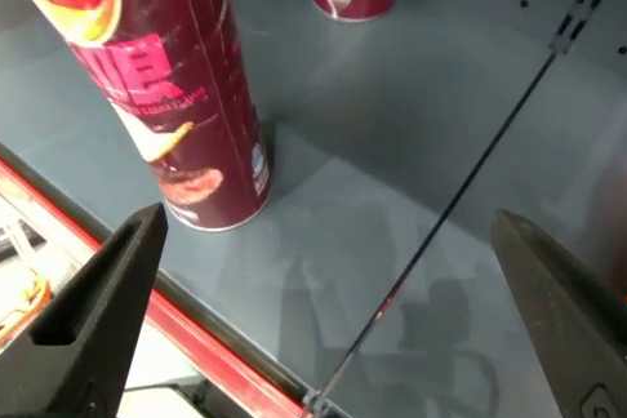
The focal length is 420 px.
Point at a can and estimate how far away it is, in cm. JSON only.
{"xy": [155, 47], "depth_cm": 13.2}
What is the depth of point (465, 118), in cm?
29.5
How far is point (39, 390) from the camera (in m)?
0.065
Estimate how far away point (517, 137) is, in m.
0.286
